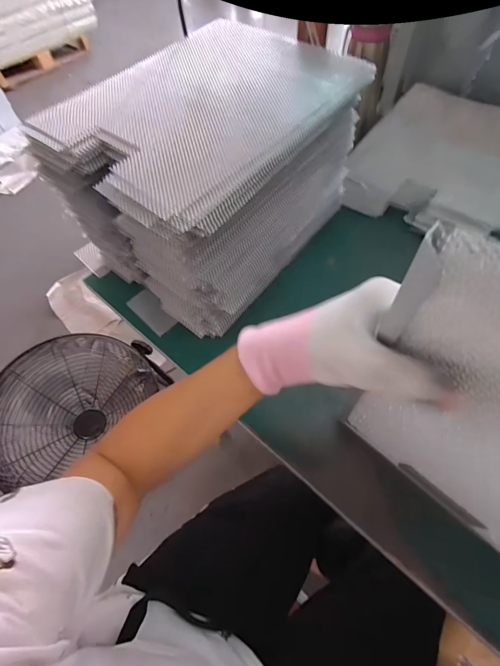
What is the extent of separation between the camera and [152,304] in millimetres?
533

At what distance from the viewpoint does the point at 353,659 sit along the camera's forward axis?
0.462 meters

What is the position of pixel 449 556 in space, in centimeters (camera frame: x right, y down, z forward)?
(20.7, 23.2, 35.4)

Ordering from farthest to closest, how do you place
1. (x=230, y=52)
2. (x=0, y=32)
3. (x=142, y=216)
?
(x=0, y=32) → (x=230, y=52) → (x=142, y=216)

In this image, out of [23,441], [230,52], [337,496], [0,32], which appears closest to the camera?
[337,496]

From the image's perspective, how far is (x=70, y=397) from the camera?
0.858 meters

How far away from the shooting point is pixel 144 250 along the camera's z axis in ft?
1.253

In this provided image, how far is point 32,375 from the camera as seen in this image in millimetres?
838

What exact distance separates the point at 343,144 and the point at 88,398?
825 mm

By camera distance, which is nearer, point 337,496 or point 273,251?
point 337,496

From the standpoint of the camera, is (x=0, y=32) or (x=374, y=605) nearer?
(x=374, y=605)

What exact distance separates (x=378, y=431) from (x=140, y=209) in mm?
348

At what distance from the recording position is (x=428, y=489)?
1.191 feet

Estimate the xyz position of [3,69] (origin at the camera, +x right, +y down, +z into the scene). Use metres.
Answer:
(-1.389, -1.488, 1.920)

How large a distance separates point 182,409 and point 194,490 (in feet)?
2.523

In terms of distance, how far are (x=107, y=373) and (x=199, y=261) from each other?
2.642 ft

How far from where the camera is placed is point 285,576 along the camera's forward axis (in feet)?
1.718

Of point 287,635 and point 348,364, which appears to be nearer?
point 348,364

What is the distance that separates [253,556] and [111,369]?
715 millimetres

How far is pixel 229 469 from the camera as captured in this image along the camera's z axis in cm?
99.9

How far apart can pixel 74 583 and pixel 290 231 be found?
43.8cm

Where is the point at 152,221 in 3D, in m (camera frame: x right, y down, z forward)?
(-0.087, -0.100, 0.303)

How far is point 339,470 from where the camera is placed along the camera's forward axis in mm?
407
